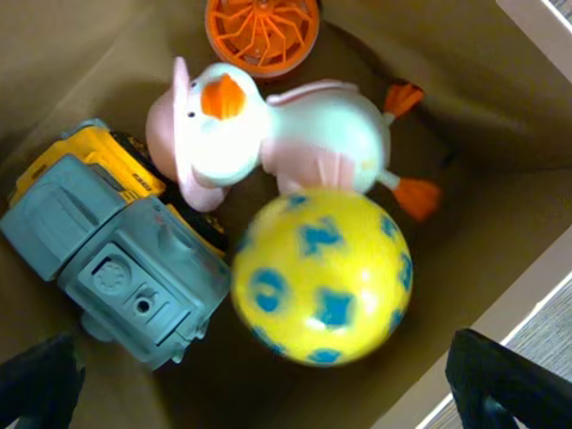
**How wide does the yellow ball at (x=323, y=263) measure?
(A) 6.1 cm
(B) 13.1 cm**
(A) 6.1 cm

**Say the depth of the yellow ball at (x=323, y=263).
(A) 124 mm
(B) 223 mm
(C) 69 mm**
(A) 124 mm

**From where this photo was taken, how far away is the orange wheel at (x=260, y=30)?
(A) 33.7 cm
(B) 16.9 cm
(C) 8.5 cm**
(B) 16.9 cm

